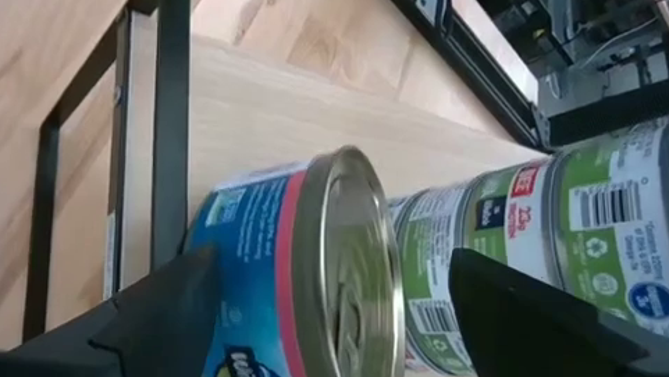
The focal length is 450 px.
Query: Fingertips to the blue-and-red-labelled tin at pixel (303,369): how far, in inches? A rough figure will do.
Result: 1 in.
